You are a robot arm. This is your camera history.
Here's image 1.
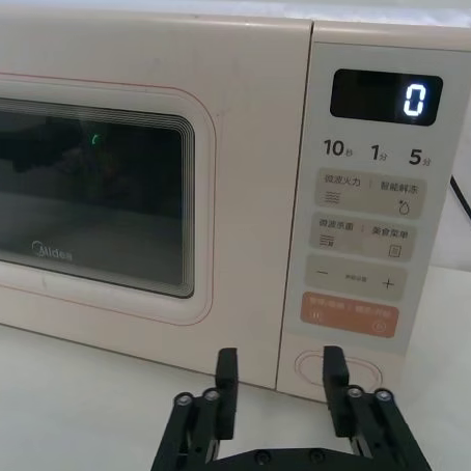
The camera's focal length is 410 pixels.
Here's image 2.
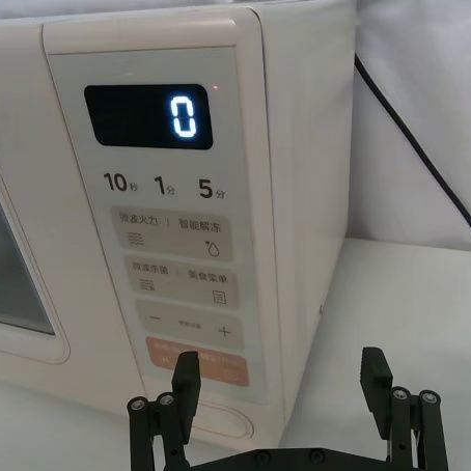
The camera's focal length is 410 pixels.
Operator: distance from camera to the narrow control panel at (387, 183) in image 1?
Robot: 22.2 cm
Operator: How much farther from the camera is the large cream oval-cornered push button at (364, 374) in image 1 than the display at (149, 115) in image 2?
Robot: 11.5 cm
